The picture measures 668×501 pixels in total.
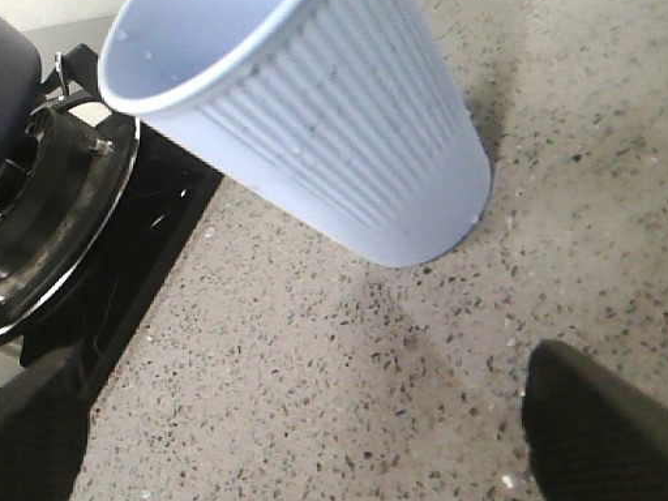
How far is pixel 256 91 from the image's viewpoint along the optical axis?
0.138 metres

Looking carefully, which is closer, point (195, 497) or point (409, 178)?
point (409, 178)

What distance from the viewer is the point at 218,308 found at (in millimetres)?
263

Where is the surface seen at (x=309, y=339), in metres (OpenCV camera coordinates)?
(-0.009, 0.032, 0.229)

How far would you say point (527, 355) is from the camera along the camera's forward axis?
18.2cm

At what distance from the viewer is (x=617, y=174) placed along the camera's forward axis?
0.647 feet

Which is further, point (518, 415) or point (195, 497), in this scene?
point (195, 497)

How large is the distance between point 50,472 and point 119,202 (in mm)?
255

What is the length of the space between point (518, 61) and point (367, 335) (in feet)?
0.395

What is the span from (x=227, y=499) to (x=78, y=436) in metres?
0.125

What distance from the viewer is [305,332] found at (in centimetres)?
23.2

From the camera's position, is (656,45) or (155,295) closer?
(656,45)

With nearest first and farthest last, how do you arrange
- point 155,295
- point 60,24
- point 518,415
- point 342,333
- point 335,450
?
point 518,415
point 335,450
point 342,333
point 155,295
point 60,24

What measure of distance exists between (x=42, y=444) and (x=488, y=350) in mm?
132

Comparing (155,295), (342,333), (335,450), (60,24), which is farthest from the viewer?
(60,24)

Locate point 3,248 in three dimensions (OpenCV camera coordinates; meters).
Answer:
(-0.172, -0.001, 0.329)

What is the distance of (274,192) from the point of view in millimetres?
169

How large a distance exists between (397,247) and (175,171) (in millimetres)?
168

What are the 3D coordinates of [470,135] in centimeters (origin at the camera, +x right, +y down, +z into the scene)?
(4.1, -3.5, 19.5)

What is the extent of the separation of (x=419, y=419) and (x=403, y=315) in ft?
0.116

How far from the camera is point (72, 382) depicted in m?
0.100

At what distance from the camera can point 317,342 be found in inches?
8.92

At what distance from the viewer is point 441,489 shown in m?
0.177
